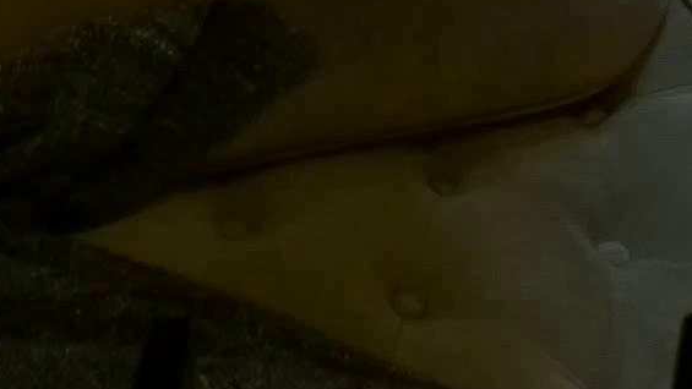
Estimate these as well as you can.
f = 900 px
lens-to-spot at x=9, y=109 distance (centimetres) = 49.9
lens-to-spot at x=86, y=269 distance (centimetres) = 48.8
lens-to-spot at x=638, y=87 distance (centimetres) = 69.5
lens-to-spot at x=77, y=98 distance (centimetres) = 50.6
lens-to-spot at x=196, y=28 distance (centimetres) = 51.6
